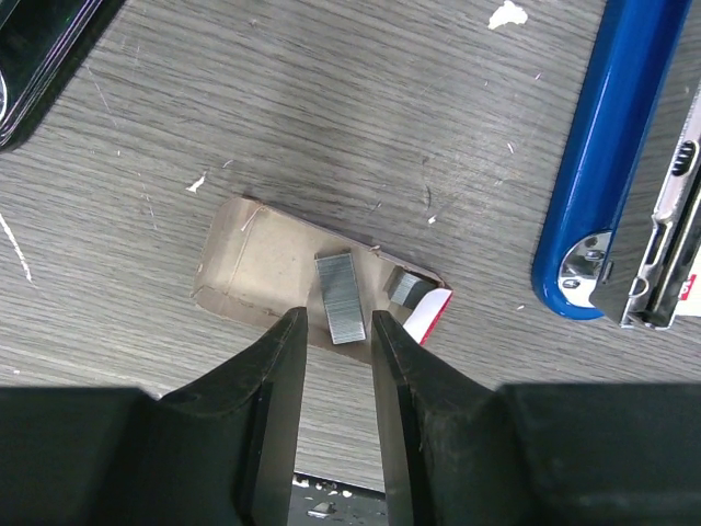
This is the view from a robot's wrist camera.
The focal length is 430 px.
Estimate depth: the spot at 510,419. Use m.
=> about 0.035 m
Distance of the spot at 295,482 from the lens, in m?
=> about 0.194 m
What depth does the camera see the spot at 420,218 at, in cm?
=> about 14.6 cm
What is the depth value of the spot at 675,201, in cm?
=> about 11.4 cm
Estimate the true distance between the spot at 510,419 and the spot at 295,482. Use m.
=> about 0.184 m
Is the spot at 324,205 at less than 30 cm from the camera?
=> yes
